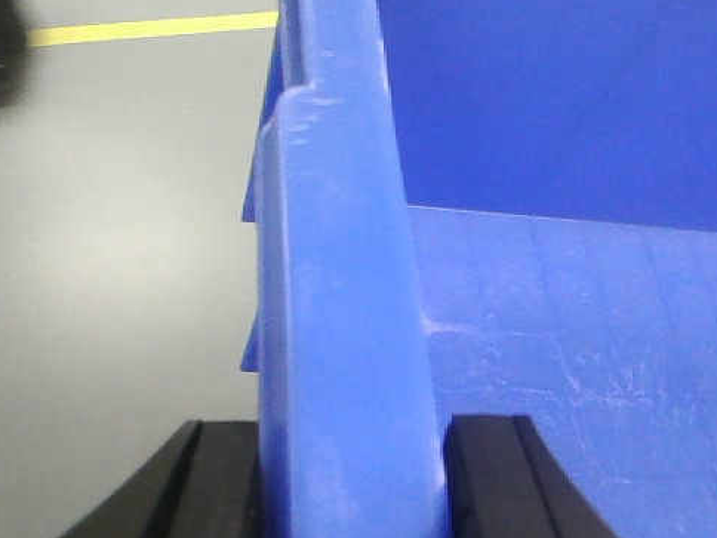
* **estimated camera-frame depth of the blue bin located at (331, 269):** 117 mm
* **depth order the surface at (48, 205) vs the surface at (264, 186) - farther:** the surface at (48, 205)
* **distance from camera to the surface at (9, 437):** 1207 mm
